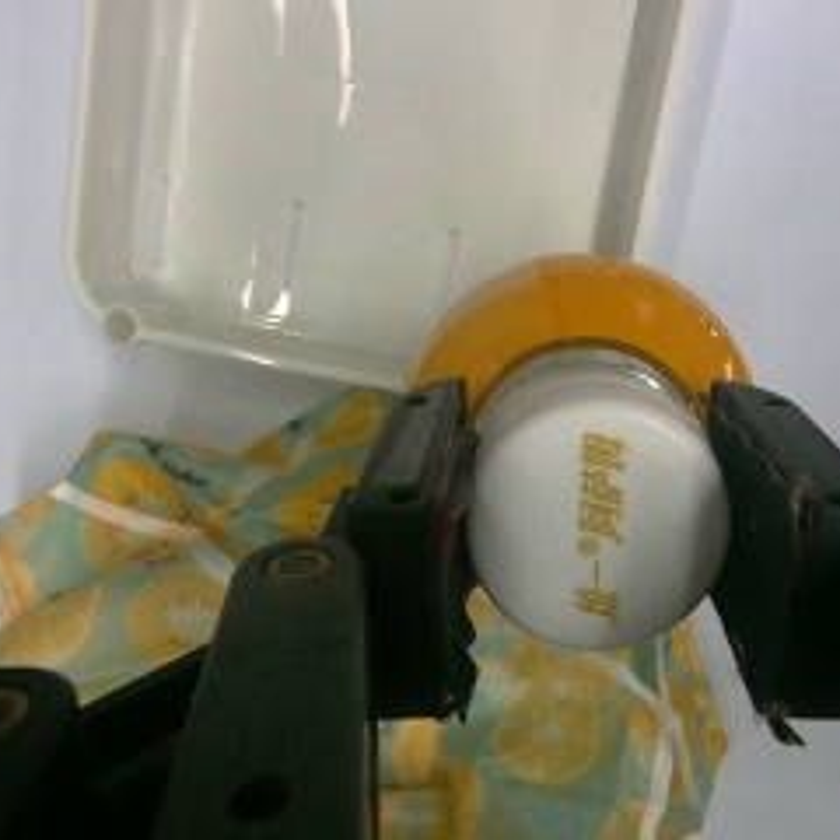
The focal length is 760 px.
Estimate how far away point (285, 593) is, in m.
0.070
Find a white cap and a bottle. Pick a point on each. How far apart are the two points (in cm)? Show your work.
White cap: at (596, 526), depth ~ 8.9 cm
Bottle: at (586, 348), depth ~ 11.7 cm
Offset across the image ~ 2.3 cm
Depth offset = 11.7 - 8.9 = 2.8 cm
Straight-line distance = sqrt(offset across the image**2 + depth offset**2) = sqrt(2.3**2 + 2.8**2) = 3.6 cm
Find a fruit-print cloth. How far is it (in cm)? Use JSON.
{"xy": [582, 754], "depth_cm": 30.5}
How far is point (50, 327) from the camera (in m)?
0.319
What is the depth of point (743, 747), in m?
0.343
